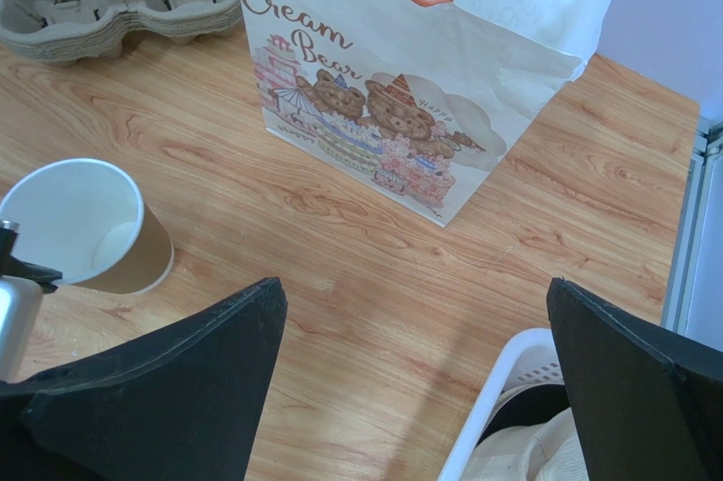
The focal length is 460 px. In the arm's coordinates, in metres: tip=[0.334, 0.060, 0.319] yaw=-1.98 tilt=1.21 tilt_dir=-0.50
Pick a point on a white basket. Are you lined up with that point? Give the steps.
White basket: at (482, 421)
Where the gripper would land if lowered vertically: (346, 355)
Offset right in the image ~ 0.094 m
Offset up in the image ~ -0.053 m
Image right, in the arm's axes = (cos(yaw), sin(yaw)) = (cos(-1.98), sin(-1.98)) = (-0.398, -0.917)
Image up, in the arm's axes = (-sin(yaw), cos(yaw)) = (0.917, -0.398)
Move = offset right * image right + offset up * image up = 0.094 * (-0.398, -0.917) + (-0.053) * (0.917, -0.398) = (-0.086, -0.065) m
Target = tip + move = (0.334, 0.060) + (-0.086, -0.065) = (0.248, -0.005) m
Length of the move = sqrt((-0.086)**2 + (-0.065)**2) = 0.108 m
Lined up (within 0.02 m)? 0.108 >= 0.02, so no
